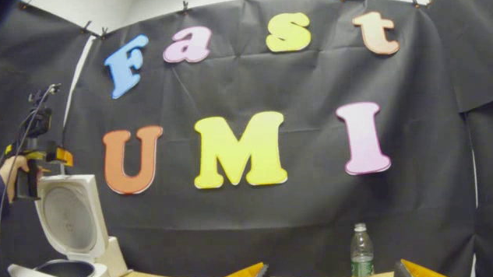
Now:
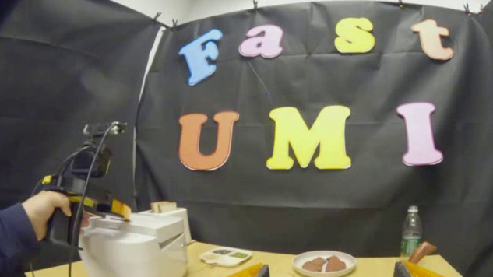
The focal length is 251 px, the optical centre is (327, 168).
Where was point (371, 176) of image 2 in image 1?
[312, 189]
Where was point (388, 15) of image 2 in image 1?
[327, 8]
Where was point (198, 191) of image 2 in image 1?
[127, 216]
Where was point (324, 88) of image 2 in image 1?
[254, 93]
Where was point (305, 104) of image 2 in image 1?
[233, 112]
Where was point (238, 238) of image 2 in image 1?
[173, 267]
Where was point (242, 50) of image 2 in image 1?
[167, 55]
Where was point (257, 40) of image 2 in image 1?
[183, 44]
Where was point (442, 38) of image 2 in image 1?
[387, 31]
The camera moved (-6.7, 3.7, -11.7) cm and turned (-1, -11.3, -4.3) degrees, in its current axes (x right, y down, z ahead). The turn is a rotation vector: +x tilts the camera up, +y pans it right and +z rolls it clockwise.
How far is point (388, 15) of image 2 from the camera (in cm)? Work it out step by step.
Match in image 1: (327, 8)
Lens distortion: too large to triangulate
Depth by eye ≈ 106.8 cm
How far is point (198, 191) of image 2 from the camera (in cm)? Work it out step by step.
Match in image 1: (127, 216)
Lens distortion: too large to triangulate
Depth by eye ≈ 102.1 cm
